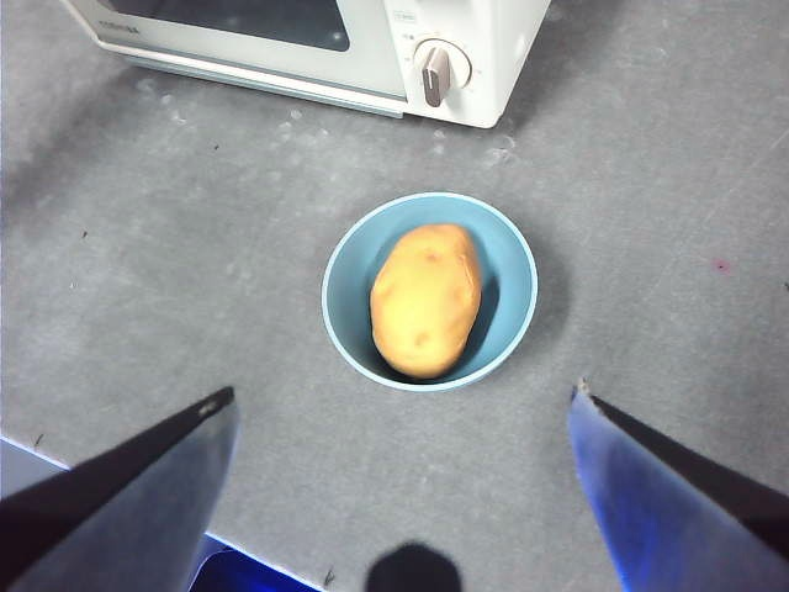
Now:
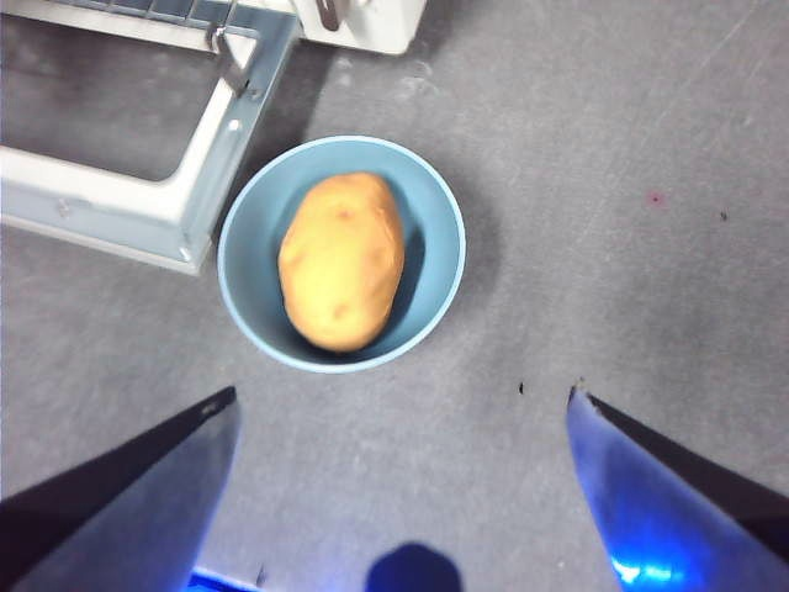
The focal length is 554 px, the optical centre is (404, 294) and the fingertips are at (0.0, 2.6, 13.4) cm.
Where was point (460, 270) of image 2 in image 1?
[530, 314]
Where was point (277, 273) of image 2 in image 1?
[369, 304]
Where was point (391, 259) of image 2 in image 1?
[469, 299]
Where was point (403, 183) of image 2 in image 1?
[484, 235]
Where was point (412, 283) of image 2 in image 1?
[486, 323]
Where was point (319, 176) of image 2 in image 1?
[412, 225]
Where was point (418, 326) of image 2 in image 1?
[487, 359]
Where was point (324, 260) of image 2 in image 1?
[411, 295]
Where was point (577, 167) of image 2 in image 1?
[646, 233]
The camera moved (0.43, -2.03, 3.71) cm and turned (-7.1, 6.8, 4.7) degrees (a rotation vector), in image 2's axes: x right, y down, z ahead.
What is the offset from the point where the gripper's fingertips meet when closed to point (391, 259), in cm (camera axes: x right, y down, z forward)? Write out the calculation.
Same point in image 1: (469, 299)
Lens distortion: small
With the camera's turn undone = (469, 299) rotated by (7.1, -6.8, -4.7) degrees = (401, 228)
Parallax in y = 228 - 259 = -31 px
Pixels from centre = 228 - 294 = -66 px
Depth = (focal length · move down - pixels from centre · move ahead) / parallax = (554 · (-2.03) - (-66) · 3.71) / (-31) = (-1124.62 - (-244.86)) / (-31) = -879.76 / (-31) = 28.4 cm
Right of the camera = (x - centre x) · depth / focal length = (391 - 404) · 28.4 / 554 = -0.7 cm
Down from the camera = (y - centre y) · depth / focal length = (259 - 294) · 28.4 / 554 = -1.8 cm
Offset = (right, down, depth) - fingertips = (-0.7, -1.8, 28.4) - (0.0, 2.6, 13.4) = (-0.7, -4.4, 15.0) cm
Is that point where the fingertips would close? no
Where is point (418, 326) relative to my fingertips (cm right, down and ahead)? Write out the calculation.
Same point in image 1: (487, 359)
Lens distortion: small
With the camera's turn undone = (487, 359) rotated by (7.1, -6.8, -4.7) degrees = (422, 286)
Parallax in y = 286 - 326 = -40 px
Pixels from centre = 286 - 294 = -8 px
Depth = (focal length · move down - pixels from centre · move ahead) / parallax = (554 · (-2.03) - (-8) · 3.71) / (-40) = (-1124.62 - (-29.68)) / (-40) = -1094.94 / (-40) = 27.4 cm
Right of the camera = (x - centre x) · depth / focal length = (418 - 404) · 27.4 / 554 = 0.7 cm
Down from the camera = (y - centre y) · depth / focal length = (326 - 294) · 27.4 / 554 = 1.6 cm
Offset = (right, down, depth) - fingertips = (0.7, 1.6, 27.4) - (0.0, 2.6, 13.4) = (0.7, -1.0, 14.0) cm
Is that point where the fingertips would close? no
